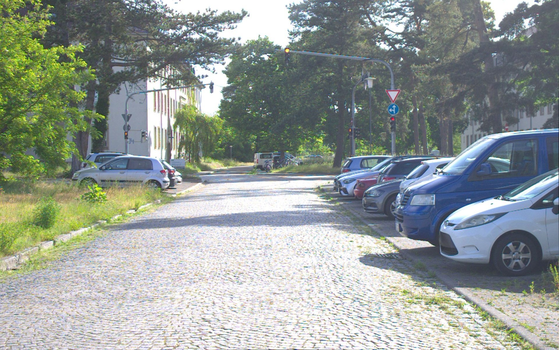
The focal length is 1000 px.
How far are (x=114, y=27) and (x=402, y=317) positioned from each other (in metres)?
48.1

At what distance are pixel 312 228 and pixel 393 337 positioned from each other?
12.3 metres

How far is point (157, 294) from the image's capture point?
11.1m

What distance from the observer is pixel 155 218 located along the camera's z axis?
81.9 feet

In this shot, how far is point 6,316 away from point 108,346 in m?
2.15

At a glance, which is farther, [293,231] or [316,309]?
[293,231]

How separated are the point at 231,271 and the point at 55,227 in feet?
23.2

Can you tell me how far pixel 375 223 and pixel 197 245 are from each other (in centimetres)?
717

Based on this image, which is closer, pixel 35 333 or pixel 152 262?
pixel 35 333

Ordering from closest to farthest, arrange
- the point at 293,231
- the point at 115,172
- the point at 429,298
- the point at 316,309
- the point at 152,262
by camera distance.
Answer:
1. the point at 316,309
2. the point at 429,298
3. the point at 152,262
4. the point at 293,231
5. the point at 115,172

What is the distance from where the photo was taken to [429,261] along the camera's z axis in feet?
49.4

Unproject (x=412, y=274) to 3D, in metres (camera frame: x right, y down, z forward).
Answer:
(1.85, 1.41, 13.71)

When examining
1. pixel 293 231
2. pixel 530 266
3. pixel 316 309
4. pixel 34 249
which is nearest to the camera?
pixel 316 309

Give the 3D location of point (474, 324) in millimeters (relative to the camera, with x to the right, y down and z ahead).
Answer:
(1906, 1468, 9659)

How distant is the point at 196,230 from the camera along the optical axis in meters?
20.2

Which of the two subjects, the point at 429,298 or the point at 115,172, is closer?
the point at 429,298

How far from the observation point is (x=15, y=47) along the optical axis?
3521 cm

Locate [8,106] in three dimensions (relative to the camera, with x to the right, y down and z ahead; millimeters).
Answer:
(-9830, -2347, 36452)

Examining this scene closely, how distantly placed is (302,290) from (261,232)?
779 cm

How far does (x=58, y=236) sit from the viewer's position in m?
17.9

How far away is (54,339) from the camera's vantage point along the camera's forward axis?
8.42 metres

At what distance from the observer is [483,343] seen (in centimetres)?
871

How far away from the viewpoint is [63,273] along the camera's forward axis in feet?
44.2
